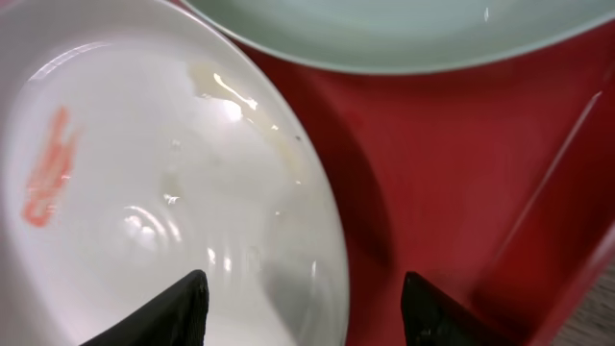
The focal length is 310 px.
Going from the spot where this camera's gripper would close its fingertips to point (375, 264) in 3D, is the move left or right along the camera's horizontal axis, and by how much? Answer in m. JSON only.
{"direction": "right", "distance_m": 0.024}

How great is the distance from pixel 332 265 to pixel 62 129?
0.126 metres

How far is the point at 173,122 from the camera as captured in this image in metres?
0.115

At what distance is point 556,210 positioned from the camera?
85 millimetres

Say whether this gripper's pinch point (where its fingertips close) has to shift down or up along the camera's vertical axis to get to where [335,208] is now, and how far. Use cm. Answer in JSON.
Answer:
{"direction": "up", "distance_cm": 2.3}

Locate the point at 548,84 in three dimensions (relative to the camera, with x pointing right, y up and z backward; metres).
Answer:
(0.066, 0.024, -0.084)

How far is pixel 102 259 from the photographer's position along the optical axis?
13.6cm

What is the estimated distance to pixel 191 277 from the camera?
3.36 inches

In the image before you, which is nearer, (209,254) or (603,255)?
(603,255)

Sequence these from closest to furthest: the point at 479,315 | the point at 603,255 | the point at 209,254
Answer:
the point at 603,255
the point at 479,315
the point at 209,254

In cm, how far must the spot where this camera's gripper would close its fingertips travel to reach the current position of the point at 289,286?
1.9

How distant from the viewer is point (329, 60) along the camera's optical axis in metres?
0.092

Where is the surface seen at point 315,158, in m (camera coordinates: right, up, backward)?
(0.004, 0.004, -0.101)

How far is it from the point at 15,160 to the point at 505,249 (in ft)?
0.663

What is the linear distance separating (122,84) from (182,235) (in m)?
0.063

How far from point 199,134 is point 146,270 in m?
0.064

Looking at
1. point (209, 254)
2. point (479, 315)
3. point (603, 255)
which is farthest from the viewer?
point (209, 254)

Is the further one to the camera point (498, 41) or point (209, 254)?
point (209, 254)

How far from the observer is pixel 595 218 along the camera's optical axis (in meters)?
0.077

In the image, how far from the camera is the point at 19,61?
12.8 cm

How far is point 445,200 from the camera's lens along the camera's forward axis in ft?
0.317

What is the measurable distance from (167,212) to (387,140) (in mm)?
87

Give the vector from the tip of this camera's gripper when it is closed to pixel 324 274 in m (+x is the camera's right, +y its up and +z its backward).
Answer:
(0.007, 0.000, -0.012)

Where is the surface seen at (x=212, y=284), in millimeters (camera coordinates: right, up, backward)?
(-36, -44, -121)

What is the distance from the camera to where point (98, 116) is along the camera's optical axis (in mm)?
125

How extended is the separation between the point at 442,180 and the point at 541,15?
4.8cm
